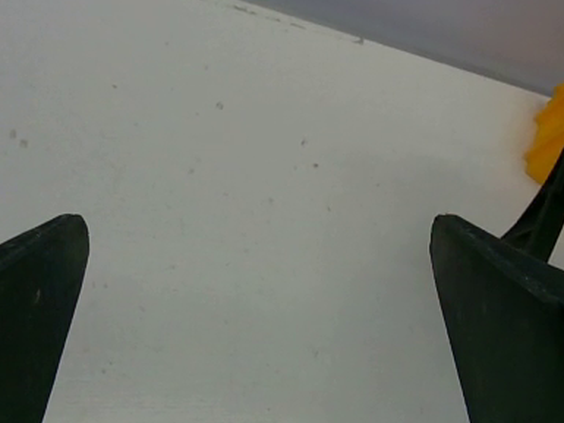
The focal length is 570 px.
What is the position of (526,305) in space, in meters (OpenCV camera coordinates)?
(0.040, 0.015, 0.094)

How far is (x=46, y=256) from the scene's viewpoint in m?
0.128

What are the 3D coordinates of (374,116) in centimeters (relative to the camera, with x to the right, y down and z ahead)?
(10.2, -10.6, 62.4)

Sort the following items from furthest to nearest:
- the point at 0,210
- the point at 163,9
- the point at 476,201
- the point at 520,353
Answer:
the point at 476,201 > the point at 163,9 > the point at 0,210 > the point at 520,353

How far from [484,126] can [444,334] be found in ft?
0.999

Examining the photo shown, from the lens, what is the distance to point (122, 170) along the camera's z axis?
45.9 centimetres

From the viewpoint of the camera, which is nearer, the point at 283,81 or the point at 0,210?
the point at 0,210

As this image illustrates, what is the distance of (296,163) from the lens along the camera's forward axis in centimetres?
54.3

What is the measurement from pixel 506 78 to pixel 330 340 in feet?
1.803

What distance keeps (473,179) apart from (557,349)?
0.593 metres

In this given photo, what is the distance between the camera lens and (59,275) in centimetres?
13.4

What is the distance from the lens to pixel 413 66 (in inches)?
27.74

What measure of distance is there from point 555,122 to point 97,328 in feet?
1.917

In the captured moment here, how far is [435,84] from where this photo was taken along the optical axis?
0.707 m

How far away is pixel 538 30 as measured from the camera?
75.1 cm

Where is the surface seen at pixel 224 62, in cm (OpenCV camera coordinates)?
(-5.8, -15.1, 56.7)

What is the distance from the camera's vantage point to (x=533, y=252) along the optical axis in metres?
0.431

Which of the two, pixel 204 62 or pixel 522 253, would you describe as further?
pixel 204 62

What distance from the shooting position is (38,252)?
0.123 meters

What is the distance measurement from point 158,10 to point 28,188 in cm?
24.3

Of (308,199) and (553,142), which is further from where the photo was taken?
(553,142)

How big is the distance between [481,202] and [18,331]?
0.586m

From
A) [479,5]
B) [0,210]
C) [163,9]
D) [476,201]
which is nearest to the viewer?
[0,210]
